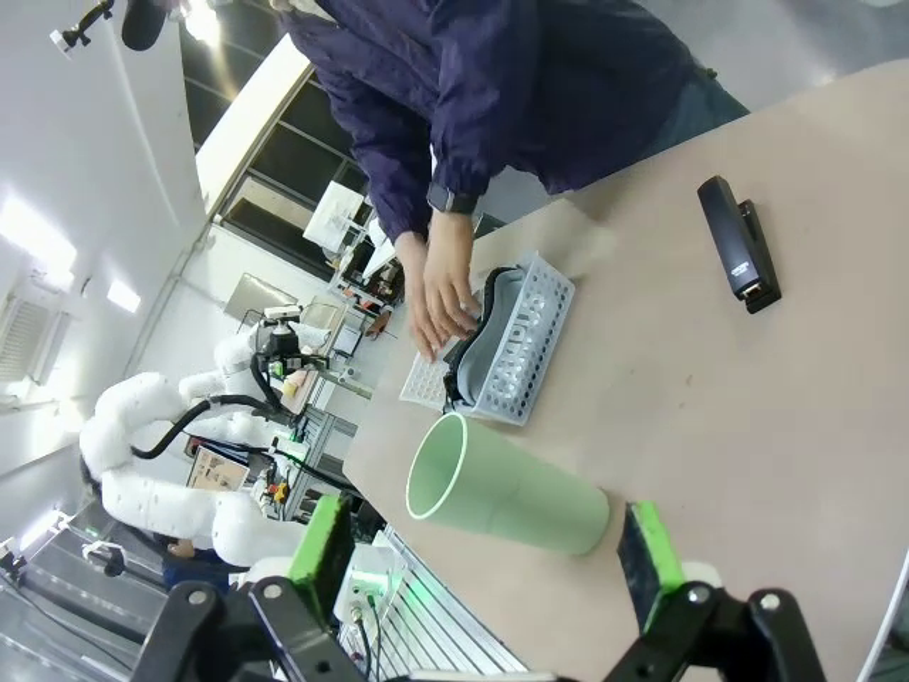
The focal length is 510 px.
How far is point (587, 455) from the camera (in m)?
0.48
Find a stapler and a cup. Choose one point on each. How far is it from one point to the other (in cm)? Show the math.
Stapler: at (739, 242), depth: about 35.4 cm
Cup: at (506, 498), depth: about 36.7 cm
Difference across the image: about 26.7 cm
Depth difference = 36.7 - 35.4 = 1.3 cm
Straight-line distance = sqrt(difference across the image^2 + depth difference^2) = sqrt(26.7^2 + 1.3^2) = 26.7 cm
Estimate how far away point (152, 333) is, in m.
5.14
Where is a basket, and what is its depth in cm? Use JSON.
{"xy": [530, 348], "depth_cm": 61.0}
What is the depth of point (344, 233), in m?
4.82
